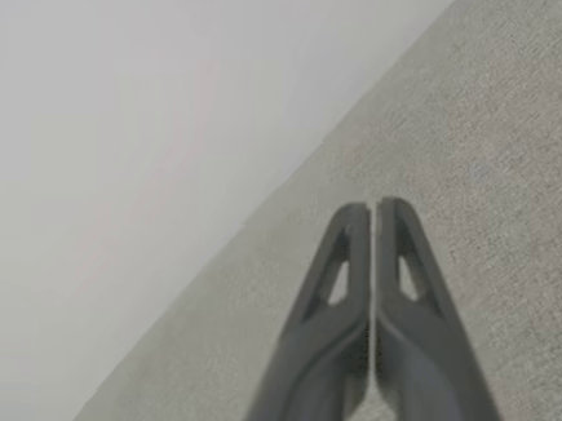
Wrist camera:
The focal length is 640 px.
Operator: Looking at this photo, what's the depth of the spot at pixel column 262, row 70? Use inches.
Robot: about 24.7 inches
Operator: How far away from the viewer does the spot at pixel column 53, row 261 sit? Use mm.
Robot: about 755 millimetres
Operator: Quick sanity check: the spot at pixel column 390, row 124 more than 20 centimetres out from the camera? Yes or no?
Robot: yes
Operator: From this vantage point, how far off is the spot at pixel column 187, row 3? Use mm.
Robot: about 585 millimetres
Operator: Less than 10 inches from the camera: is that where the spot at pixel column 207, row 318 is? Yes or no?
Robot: no
